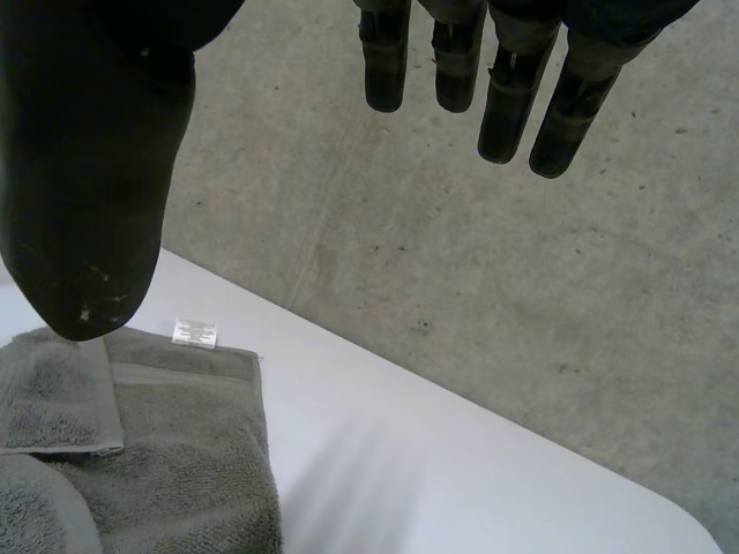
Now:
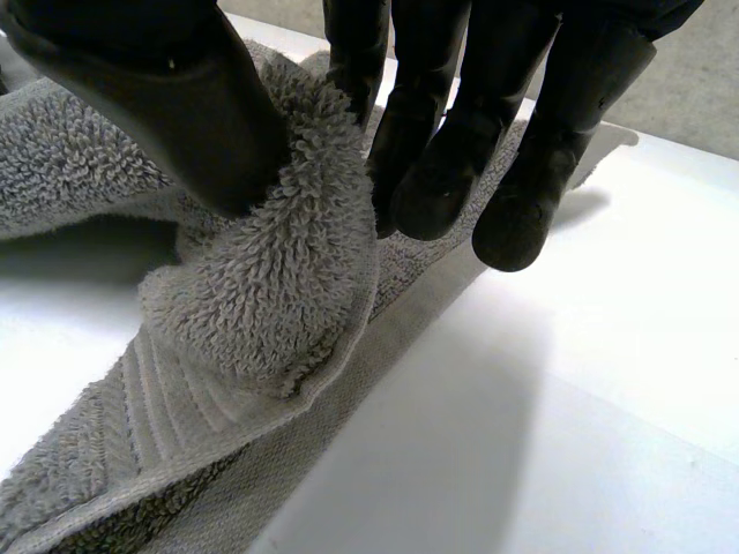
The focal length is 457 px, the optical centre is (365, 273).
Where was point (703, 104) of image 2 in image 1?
[479, 369]
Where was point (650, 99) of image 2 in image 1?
[441, 359]
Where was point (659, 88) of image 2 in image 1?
[448, 351]
